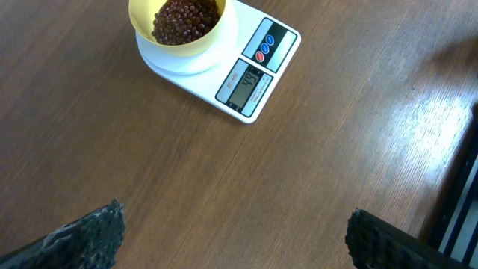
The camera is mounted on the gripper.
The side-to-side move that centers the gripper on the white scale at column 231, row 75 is 0.010m to the left.
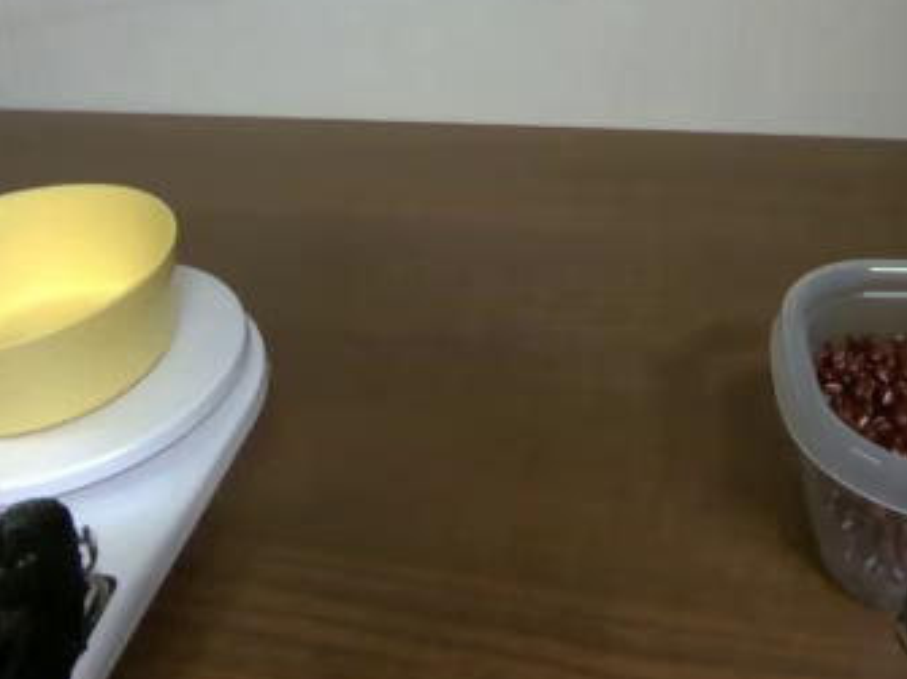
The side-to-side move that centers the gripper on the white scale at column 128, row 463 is 0.134m to the left.
